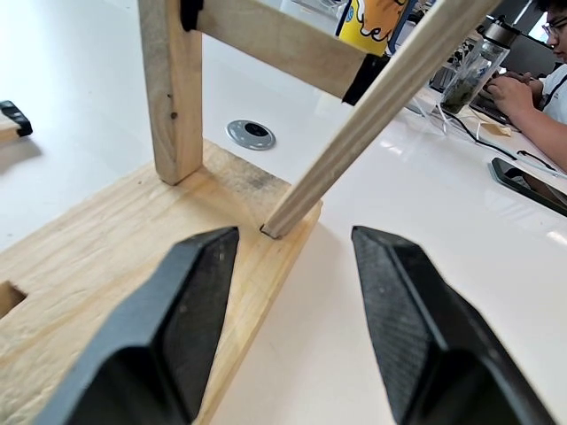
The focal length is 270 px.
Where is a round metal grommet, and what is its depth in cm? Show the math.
Position in the image: (251, 135)
Edge pixels: (227, 129), (275, 141)
Span in the image = sqrt((275 - 227)^2 + (141 - 129)^2) = 49 px
Real span ≈ 5.7 cm
Depth = focal length * real span / span in the image = 270 * 5.7 / 49 = 31.4 cm
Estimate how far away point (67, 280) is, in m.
0.137
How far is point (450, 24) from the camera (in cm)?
10.7
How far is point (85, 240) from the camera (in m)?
0.153
